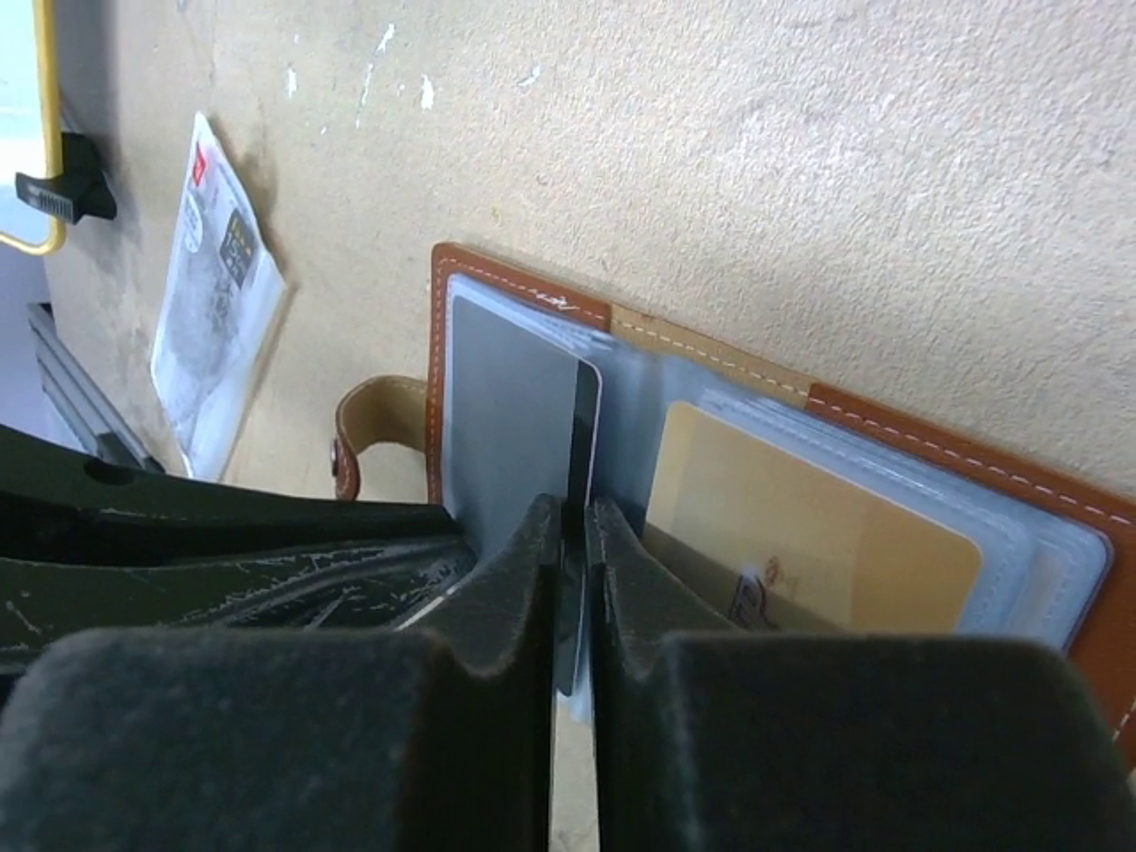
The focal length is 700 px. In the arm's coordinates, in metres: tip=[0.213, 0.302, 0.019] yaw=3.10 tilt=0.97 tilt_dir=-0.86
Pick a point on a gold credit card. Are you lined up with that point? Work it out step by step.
Gold credit card: pixel (748, 519)
Going straight down, the gripper lands at: (603, 499)
Gap right in the image ≈ 0.041 m
Gap up in the image ≈ 0.008 m, ignoring height (the point only appears below the landing spot because of the viewpoint)
Image right, in the arm's axes = (cos(yaw), sin(yaw)) = (cos(3.10), sin(3.10)) = (-0.999, 0.042)
Image up, in the arm's axes = (-sin(yaw), cos(yaw)) = (-0.042, -0.999)
Move = gap right · image right + gap up · image up = 0.041 · (-0.999, 0.042) + 0.008 · (-0.042, -0.999) = (-0.041, -0.006) m
Goal = tip + move = (0.213, 0.302) + (-0.041, -0.006) = (0.172, 0.296) m
Distance to move = √((-0.041)² + (-0.006)²) = 0.041 m
Lined up (within 0.02 m)? 0.041 ≥ 0.02, so no
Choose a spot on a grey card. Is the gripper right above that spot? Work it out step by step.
Grey card: pixel (522, 398)
Going straight down, the gripper lands at: (603, 499)
Gap right in the image ≈ -0.017 m
Gap up in the image ≈ 0.022 m
Image right, in the arm's axes = (cos(yaw), sin(yaw)) = (cos(3.10), sin(3.10)) = (-0.999, 0.042)
Image up, in the arm's axes = (-sin(yaw), cos(yaw)) = (-0.042, -0.999)
Move = gap right · image right + gap up · image up = -0.017 · (-0.999, 0.042) + 0.022 · (-0.042, -0.999) = (0.016, -0.023) m
Goal = tip + move = (0.213, 0.302) + (0.016, -0.023) = (0.229, 0.279) m
Distance to move = √(0.016² + (-0.023)²) = 0.028 m
Lined up (within 0.02 m)? 0.028 ≥ 0.02, so no
